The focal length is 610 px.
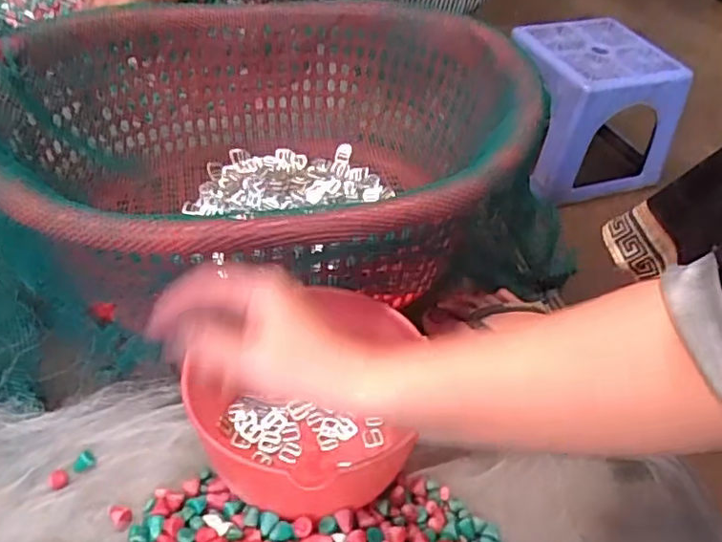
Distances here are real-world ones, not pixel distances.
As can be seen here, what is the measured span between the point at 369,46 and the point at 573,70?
357mm

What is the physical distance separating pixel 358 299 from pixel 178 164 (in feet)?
1.20

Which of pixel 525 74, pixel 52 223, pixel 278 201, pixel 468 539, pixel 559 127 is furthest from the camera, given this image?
pixel 559 127

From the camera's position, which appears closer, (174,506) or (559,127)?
(174,506)

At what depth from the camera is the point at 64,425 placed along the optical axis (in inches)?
19.86

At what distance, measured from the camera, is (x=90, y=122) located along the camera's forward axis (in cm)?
68.0

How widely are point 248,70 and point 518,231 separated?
1.254ft

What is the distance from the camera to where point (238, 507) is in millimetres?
465

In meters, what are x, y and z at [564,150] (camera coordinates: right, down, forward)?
(0.318, -0.188, 0.949)

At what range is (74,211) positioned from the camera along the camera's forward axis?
431 mm

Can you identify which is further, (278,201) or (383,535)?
(278,201)

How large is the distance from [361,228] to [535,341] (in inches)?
7.15

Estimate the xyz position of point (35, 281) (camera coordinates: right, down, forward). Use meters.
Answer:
(-0.270, 0.008, 0.503)

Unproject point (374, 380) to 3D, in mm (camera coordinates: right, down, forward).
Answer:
(7, 59, 328)

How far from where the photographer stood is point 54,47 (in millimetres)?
605

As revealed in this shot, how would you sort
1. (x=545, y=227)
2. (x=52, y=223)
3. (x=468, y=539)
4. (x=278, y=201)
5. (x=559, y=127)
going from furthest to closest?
(x=559, y=127), (x=278, y=201), (x=545, y=227), (x=468, y=539), (x=52, y=223)

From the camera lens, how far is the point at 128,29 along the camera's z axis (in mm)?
666

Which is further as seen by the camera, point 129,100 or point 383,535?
point 129,100

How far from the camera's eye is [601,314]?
1.070ft

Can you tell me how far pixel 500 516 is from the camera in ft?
1.62

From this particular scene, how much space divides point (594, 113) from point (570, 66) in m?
0.08

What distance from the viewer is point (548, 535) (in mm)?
488

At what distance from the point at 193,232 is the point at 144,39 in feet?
1.21
